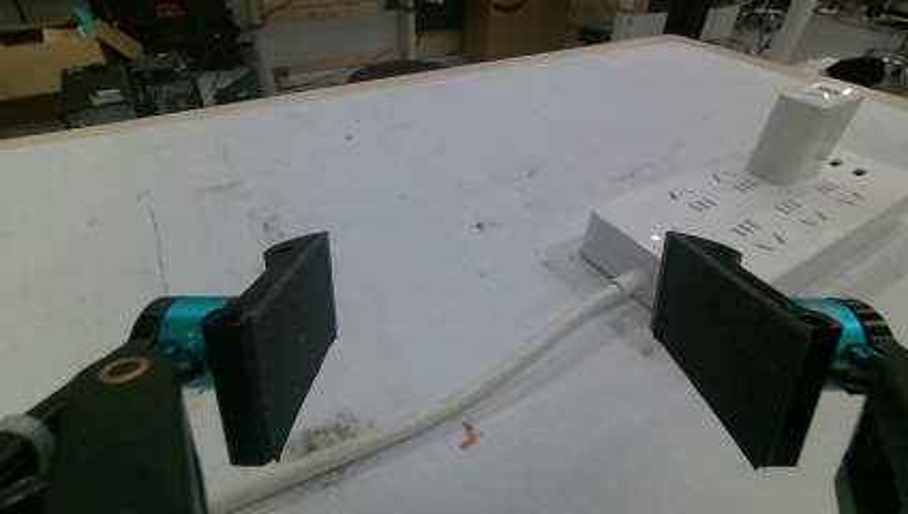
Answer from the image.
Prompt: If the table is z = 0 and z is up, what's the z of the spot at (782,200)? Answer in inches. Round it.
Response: 1 inch.

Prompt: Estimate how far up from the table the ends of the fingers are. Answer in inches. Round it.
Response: 3 inches.

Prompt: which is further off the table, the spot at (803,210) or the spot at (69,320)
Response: The spot at (803,210).

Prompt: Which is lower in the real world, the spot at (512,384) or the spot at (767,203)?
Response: The spot at (512,384).

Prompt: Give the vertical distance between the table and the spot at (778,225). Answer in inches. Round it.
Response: 1 inch.

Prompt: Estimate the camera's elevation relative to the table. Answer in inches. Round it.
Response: 7 inches.

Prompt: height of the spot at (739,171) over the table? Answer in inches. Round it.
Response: 1 inch.

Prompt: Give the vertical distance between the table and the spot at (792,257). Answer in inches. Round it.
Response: 1 inch.

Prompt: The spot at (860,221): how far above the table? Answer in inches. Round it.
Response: 1 inch.

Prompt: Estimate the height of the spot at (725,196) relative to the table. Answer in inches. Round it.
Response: 1 inch.

